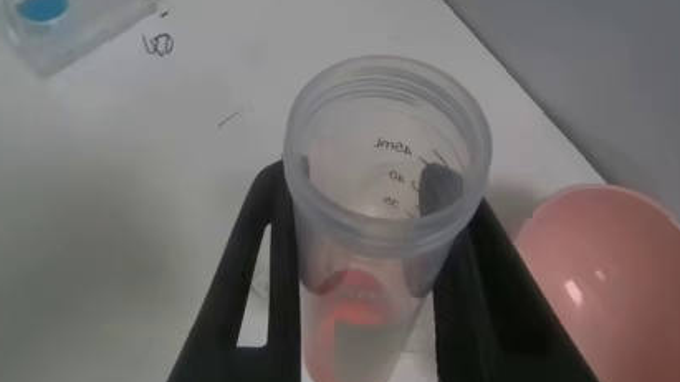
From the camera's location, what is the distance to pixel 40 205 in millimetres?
280

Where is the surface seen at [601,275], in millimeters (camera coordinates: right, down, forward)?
(169, 55, 353)

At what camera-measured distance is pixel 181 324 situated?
28.6cm

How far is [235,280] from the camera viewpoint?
3.51 inches

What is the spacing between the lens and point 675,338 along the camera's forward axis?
0.327 meters

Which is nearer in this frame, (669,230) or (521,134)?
(669,230)

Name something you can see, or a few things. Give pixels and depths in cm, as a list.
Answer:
- tube [374, 247]: 9.3 cm
- pink bowl [636, 315]: 34.5 cm

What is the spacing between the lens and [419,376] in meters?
0.321

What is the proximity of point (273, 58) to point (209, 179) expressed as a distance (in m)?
0.093

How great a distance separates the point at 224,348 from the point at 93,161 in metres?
0.253

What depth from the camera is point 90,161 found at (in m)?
0.295

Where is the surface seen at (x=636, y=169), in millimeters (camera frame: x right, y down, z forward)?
(209, -15, 387)

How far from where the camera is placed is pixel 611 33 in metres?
0.337

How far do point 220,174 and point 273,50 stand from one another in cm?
9.3

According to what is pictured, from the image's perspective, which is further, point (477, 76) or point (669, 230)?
point (477, 76)

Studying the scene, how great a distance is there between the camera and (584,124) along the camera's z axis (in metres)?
0.394

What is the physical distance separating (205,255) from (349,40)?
17.8cm

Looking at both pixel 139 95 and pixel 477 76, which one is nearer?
pixel 139 95
